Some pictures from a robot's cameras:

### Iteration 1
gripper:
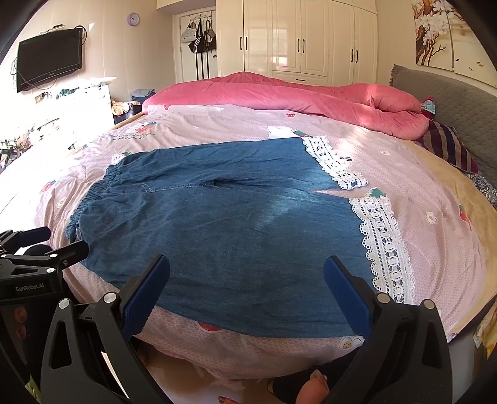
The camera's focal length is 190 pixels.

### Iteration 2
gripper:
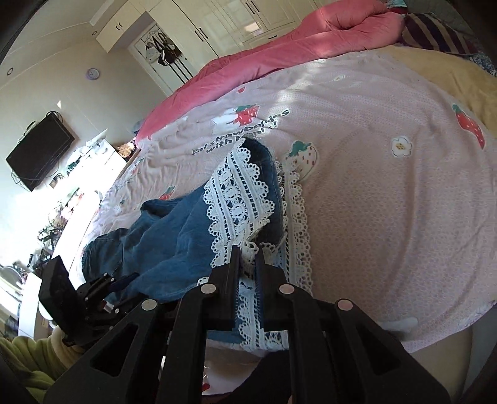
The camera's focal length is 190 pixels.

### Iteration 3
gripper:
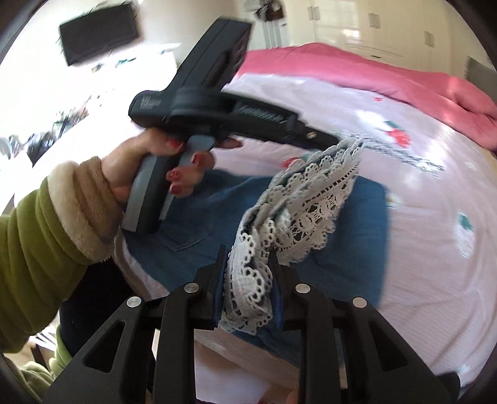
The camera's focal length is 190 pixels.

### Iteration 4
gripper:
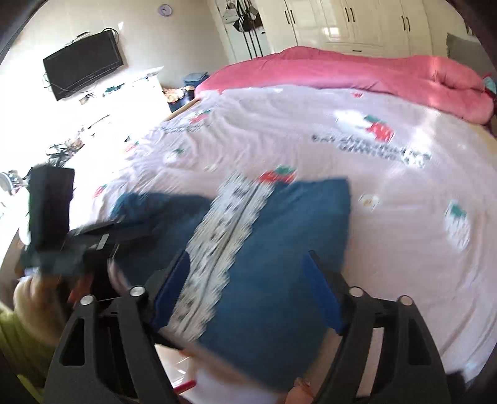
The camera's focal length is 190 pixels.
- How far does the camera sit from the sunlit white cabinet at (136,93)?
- It's about 124.3 centimeters away.
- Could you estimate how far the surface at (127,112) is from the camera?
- 123.7 centimeters, roughly.
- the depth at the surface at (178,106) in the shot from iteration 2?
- Roughly 80.5 centimeters from the viewpoint.
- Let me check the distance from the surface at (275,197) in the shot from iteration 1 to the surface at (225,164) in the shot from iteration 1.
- Estimated: 13.2 centimeters.
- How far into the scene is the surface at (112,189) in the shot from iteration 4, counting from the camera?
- Around 43.1 centimeters.
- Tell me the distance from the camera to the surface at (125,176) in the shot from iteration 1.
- 31.8 centimeters, roughly.
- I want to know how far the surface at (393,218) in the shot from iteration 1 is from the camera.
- Estimated at 21.2 centimeters.
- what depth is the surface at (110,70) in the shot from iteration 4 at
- 112.8 centimeters from the camera.
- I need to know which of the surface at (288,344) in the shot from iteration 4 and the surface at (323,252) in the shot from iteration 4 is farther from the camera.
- My answer is the surface at (323,252) in the shot from iteration 4.
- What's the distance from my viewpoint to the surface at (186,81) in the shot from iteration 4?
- 204.3 centimeters or so.
